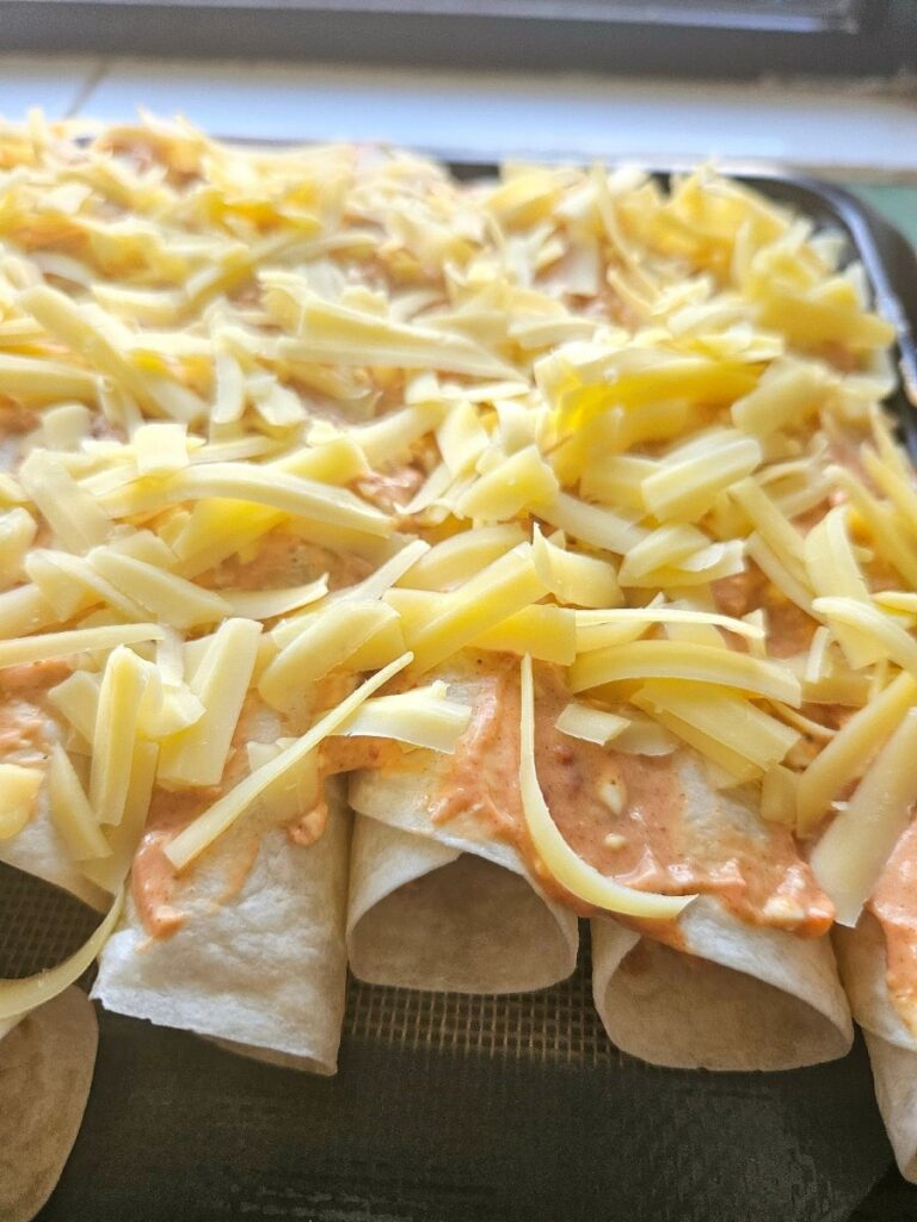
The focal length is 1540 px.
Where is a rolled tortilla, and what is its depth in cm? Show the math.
Position in the image: (247, 948)
Endpoints: (159, 1023), (350, 820)
Size in the image = √((350 − 159)² + (1023 − 820)²) = 279 px
Actual size ≈ 4.6 cm
Distance = focal length × actual size ÷ size in the image = 1540 × 4.6 ÷ 279 = 25.4 cm
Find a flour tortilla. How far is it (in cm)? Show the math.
Position in the image: (720, 971)
Endpoints: (671, 757), (757, 1067)
Size in the image = √((757 − 671)² + (1067 − 757)²) = 322 px
Actual size ≈ 5.6 cm
Distance = focal length × actual size ÷ size in the image = 1540 × 5.6 ÷ 322 = 26.8 cm
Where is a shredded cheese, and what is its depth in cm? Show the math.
Position in the image: (560, 849)
Endpoints: (523, 658), (623, 914)
Size in the image = √((623 − 523)² + (914 − 658)²) = 275 px
Actual size ≈ 4.5 cm
Distance = focal length × actual size ÷ size in the image = 1540 × 4.5 ÷ 275 = 25.2 cm
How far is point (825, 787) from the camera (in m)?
0.27
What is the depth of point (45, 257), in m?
0.34
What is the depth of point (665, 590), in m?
0.29
